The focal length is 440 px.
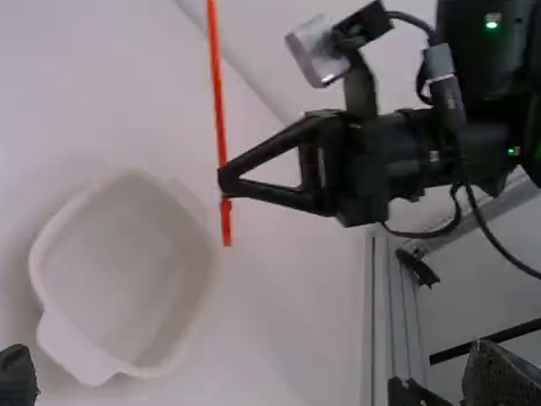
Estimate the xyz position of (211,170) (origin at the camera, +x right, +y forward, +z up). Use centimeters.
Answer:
(-8.3, 61.4, 4.5)

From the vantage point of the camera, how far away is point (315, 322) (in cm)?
59.7

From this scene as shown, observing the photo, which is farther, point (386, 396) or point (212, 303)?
point (386, 396)

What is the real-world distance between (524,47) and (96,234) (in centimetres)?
35.8

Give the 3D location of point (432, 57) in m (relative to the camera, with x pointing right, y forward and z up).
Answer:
(0.104, 0.289, 0.094)

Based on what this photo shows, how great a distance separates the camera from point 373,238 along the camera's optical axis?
0.904 meters

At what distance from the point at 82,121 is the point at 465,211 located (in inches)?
29.64

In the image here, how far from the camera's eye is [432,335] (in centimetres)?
102.2

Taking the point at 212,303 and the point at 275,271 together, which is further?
the point at 275,271

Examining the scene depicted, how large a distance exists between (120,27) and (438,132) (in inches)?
20.66

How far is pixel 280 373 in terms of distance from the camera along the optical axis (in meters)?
0.485

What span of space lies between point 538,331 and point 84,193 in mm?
830

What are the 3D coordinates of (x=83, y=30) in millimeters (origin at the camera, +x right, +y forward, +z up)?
(-247, 569, 228)

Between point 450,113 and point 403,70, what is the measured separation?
591 mm

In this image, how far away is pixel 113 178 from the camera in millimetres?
404

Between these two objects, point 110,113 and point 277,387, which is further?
point 110,113

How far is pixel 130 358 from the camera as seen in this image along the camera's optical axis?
0.351 metres

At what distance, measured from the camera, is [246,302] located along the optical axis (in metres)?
0.510

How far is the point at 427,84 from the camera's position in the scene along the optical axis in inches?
11.78

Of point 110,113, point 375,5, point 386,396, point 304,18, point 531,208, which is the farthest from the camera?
point 531,208

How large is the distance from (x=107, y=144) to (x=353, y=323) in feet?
1.435

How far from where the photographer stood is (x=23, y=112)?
0.413 m

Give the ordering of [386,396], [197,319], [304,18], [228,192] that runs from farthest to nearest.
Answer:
[304,18], [386,396], [197,319], [228,192]
